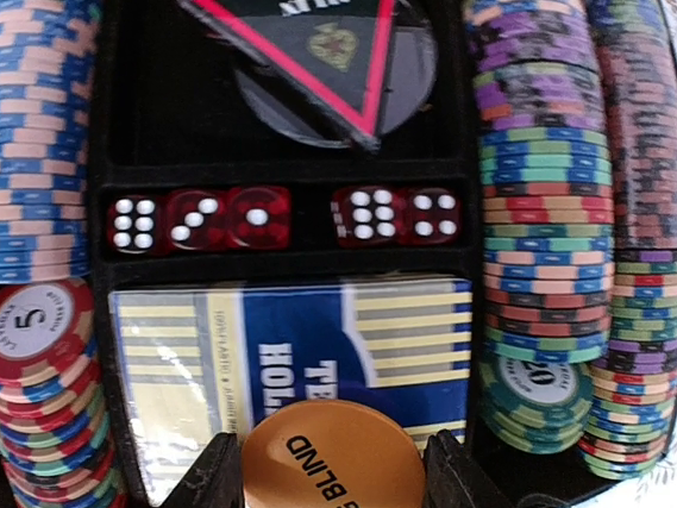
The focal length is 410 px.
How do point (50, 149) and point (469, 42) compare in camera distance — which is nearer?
point (50, 149)

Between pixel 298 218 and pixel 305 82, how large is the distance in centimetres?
3.8

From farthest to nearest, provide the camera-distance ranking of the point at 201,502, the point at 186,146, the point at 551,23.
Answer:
the point at 186,146, the point at 551,23, the point at 201,502

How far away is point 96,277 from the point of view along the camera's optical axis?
0.089 metres

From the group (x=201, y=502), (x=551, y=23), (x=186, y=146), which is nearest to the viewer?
(x=201, y=502)

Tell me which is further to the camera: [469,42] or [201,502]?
[469,42]

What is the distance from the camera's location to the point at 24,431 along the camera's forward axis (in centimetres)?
7.4

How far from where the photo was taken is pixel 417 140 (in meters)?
0.118

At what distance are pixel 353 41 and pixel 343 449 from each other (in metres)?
0.100

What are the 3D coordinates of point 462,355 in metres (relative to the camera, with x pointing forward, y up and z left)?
(0.099, -0.026, -0.032)

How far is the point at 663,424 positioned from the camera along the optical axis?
97mm

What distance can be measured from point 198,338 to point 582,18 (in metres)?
0.133

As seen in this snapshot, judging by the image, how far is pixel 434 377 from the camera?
0.324 feet

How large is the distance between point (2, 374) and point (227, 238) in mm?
69

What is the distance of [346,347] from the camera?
9.6cm

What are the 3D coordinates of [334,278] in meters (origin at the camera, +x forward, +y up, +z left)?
(0.101, -0.006, 0.001)

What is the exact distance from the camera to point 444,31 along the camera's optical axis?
0.104m

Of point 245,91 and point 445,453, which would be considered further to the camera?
point 245,91

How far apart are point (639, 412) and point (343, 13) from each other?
0.487 feet

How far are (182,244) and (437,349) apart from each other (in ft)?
0.225

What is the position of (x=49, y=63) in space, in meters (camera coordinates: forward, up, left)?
(0.070, 0.044, 0.067)

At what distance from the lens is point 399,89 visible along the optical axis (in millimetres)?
108

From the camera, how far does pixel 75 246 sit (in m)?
0.083
